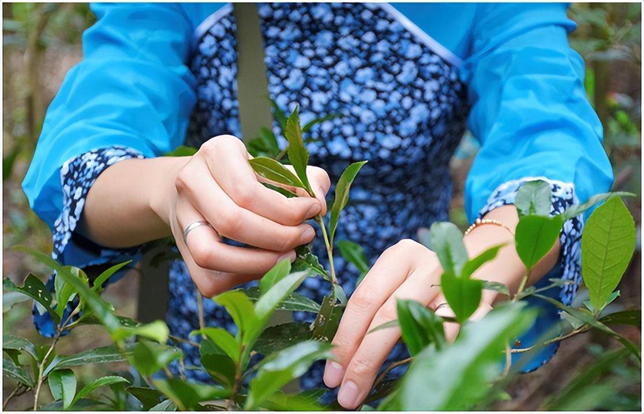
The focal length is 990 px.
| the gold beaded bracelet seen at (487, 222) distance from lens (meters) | 0.825 |
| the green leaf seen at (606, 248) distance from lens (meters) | 0.588 |
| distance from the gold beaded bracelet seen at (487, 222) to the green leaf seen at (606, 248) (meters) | 0.240 |
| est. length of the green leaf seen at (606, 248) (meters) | 0.067 |
